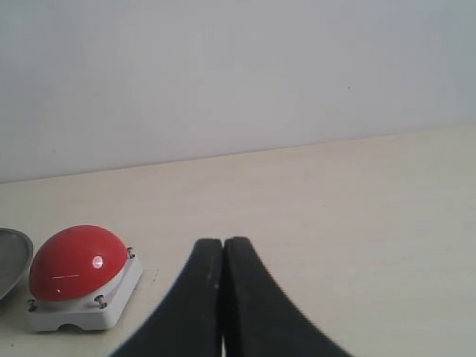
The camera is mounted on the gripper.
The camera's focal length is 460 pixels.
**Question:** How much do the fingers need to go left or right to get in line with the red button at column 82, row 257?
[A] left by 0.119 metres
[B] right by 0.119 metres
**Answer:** A

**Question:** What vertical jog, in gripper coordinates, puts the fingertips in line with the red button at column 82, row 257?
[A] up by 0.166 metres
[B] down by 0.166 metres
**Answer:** B

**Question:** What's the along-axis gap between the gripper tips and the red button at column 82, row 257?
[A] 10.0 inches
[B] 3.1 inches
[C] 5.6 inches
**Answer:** A

